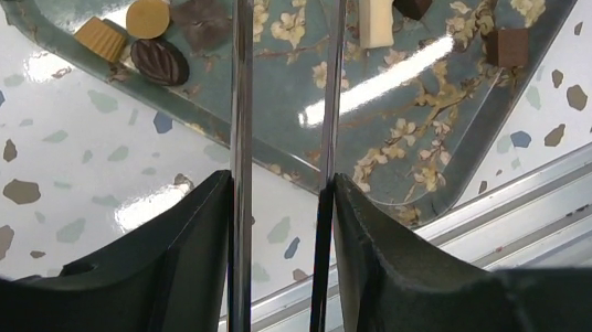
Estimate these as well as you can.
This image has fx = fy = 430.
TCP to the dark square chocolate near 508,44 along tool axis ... 4.9in
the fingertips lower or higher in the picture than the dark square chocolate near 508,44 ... lower
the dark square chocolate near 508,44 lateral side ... right
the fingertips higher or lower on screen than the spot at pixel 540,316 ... higher
